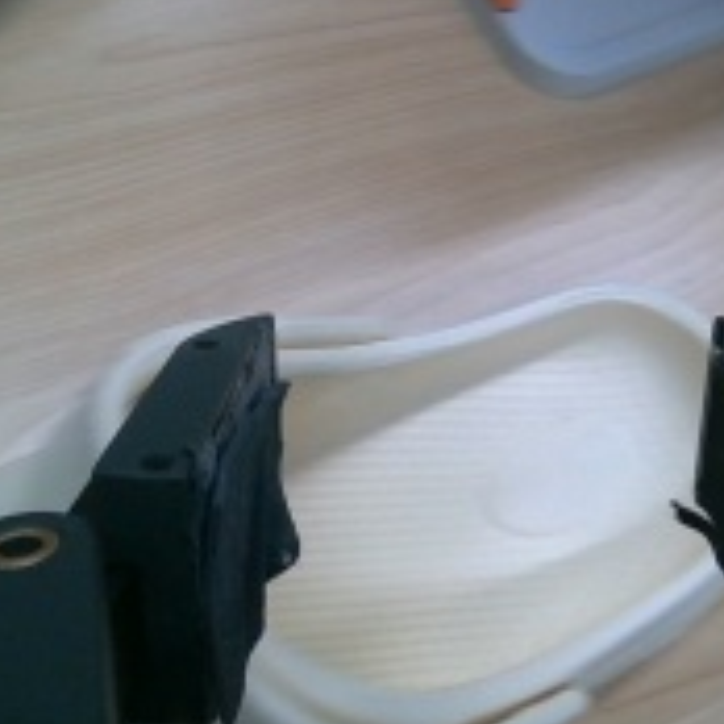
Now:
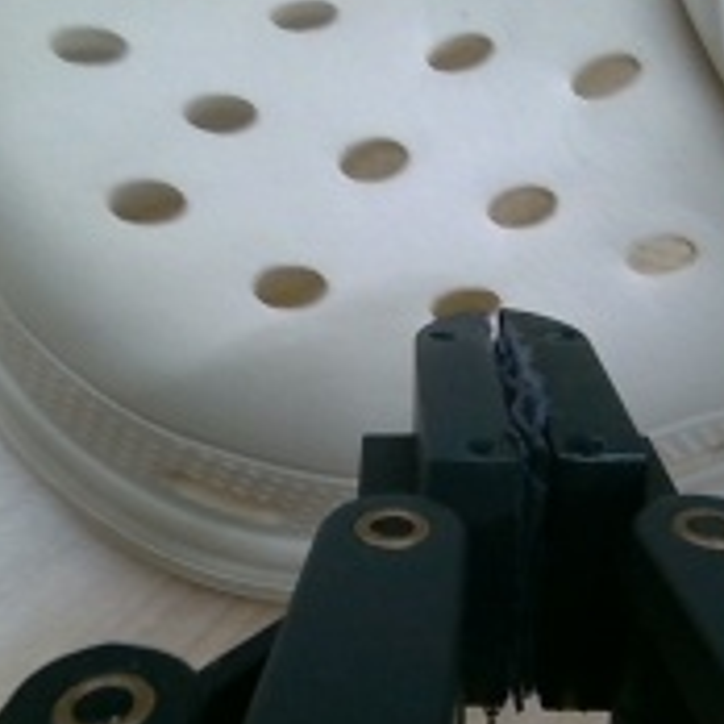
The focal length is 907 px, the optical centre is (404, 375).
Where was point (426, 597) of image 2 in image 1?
on the gripper
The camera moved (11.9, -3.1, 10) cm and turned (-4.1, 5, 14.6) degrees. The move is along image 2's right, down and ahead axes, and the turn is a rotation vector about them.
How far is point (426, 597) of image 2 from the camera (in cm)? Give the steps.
Same point in image 1: it moves with the camera, so can't triangulate
Depth ~ 6.7 cm
